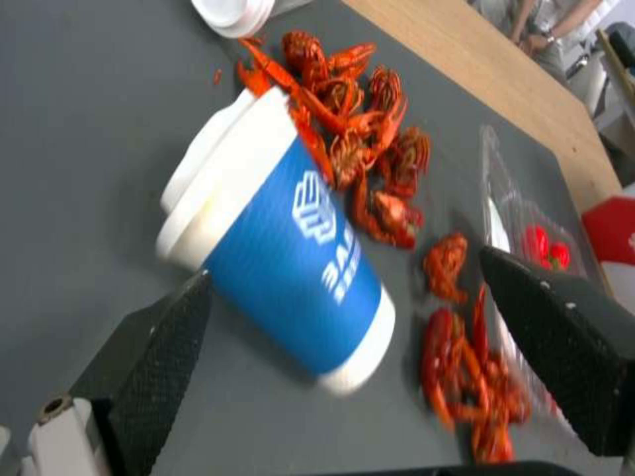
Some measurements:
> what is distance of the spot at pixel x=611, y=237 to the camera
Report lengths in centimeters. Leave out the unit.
49.0
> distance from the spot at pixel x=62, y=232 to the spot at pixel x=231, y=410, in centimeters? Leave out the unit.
11.8
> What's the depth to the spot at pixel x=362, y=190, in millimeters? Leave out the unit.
272
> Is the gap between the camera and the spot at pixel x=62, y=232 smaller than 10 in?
yes
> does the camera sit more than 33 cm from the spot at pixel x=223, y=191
no
